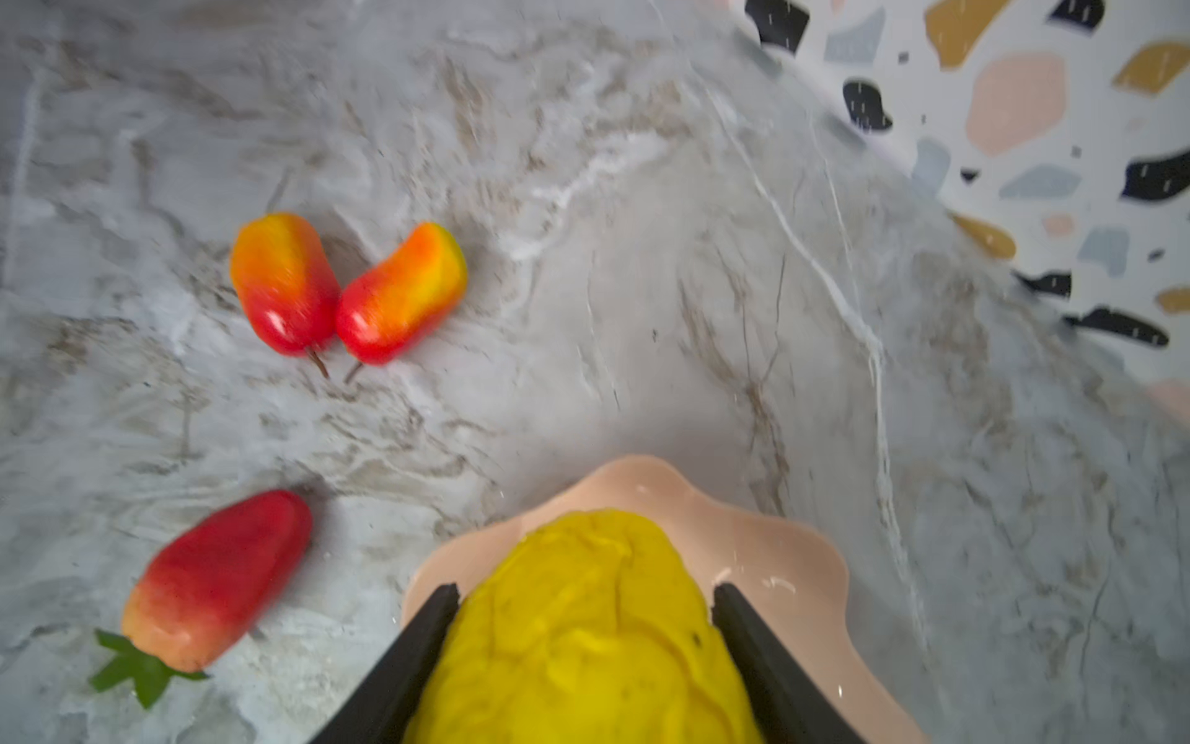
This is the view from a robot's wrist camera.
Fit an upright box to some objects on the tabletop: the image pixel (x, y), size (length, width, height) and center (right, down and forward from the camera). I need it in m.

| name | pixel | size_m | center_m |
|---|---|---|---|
| red strawberry | [207, 588] | [0.106, 0.049, 0.049] | [-0.182, 0.102, 0.194] |

